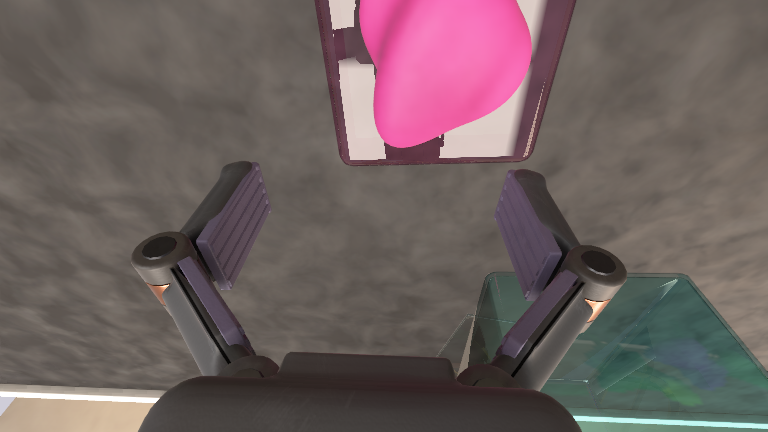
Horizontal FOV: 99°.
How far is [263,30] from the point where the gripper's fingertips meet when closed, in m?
0.13

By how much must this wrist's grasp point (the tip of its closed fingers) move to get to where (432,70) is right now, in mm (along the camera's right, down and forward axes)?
(20, -46, -7)

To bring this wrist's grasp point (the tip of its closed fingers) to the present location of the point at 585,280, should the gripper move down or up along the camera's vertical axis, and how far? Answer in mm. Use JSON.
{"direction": "down", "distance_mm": 28}

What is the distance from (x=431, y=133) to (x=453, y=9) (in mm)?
55

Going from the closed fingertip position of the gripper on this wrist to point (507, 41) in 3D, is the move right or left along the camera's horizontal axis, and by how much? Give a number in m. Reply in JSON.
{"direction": "right", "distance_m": 0.050}

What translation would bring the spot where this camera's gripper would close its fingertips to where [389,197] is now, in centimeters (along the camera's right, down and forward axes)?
(0.5, -0.4, 13.9)

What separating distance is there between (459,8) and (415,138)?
56mm

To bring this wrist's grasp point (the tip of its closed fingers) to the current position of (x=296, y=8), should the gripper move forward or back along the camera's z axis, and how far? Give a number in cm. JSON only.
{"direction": "forward", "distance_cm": 5.0}

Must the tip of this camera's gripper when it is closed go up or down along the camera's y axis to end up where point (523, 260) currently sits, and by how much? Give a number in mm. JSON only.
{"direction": "down", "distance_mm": 26}

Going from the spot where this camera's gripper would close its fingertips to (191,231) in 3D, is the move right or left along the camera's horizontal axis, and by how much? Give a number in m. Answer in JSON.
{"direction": "left", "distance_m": 0.057}

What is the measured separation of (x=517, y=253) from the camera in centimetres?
11.5

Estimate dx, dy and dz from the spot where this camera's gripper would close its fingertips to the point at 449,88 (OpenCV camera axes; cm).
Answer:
(2.8, -4.2, 0.1)

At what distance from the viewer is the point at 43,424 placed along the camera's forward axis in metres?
2.17

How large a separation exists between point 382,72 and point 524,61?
0.218 feet

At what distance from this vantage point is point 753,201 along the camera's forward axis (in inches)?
10.42

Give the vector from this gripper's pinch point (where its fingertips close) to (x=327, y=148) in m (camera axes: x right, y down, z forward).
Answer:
(-0.042, -0.039, 0.109)

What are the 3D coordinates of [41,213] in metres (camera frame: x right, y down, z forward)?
(-0.314, -0.002, 0.301)

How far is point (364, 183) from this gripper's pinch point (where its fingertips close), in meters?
0.13

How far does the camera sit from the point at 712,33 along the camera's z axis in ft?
0.61

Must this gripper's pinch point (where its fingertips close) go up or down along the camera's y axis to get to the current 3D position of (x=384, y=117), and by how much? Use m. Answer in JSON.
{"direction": "up", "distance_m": 0.032}
